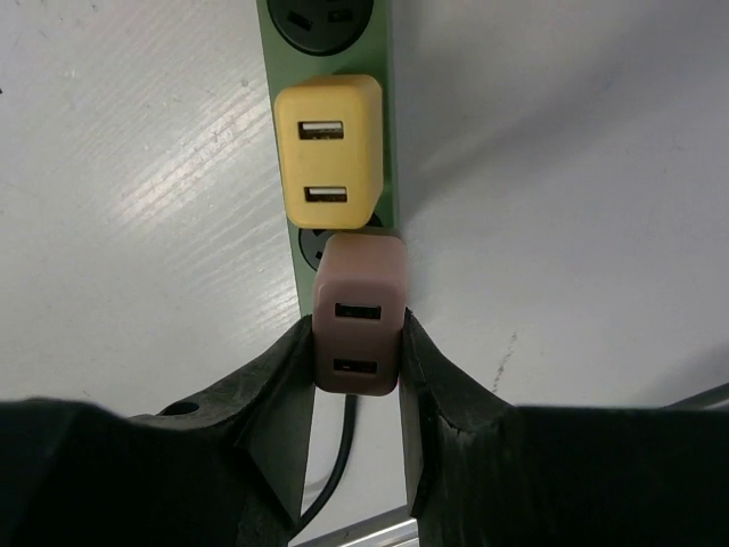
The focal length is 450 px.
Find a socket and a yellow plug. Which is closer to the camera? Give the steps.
Socket: at (320, 27), depth ~ 15.5 cm
Yellow plug: at (327, 116), depth ~ 11.7 cm
Compare the depths: 11.7 < 15.5
Answer: yellow plug
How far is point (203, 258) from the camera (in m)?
0.230
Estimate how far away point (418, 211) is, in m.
0.210
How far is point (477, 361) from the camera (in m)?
0.242
